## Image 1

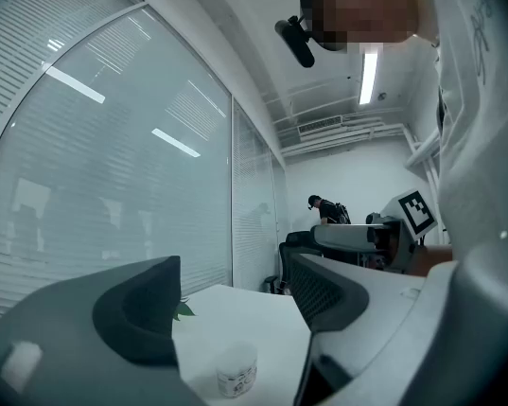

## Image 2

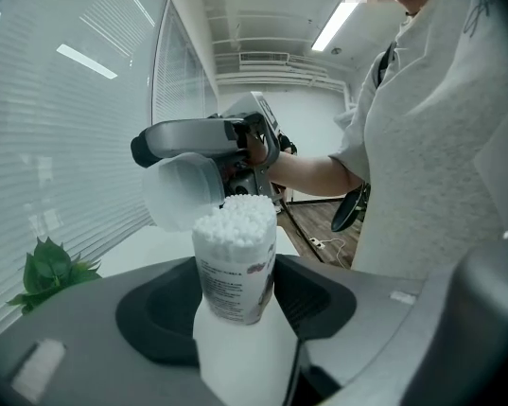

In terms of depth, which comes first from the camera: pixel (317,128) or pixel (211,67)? pixel (211,67)
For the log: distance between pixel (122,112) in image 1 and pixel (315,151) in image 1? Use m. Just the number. 3.42
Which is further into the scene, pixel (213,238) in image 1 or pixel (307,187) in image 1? pixel (307,187) in image 1
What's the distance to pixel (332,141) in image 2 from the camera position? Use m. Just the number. 2.90
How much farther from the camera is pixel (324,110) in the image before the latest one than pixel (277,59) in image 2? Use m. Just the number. 0.76
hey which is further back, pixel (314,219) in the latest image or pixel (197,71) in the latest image pixel (314,219) in the latest image
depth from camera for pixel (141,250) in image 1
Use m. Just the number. 0.39
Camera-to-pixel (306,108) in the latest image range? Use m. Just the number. 2.67
